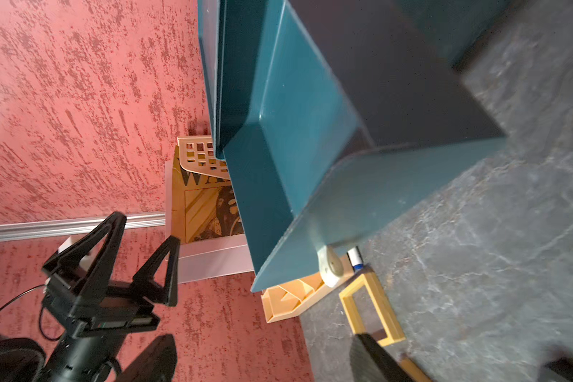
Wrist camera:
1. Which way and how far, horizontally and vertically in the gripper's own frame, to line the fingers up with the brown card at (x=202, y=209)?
Move 10.9 cm to the left and 11.2 cm down.
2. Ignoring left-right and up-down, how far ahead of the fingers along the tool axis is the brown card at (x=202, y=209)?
Approx. 34.7 cm.
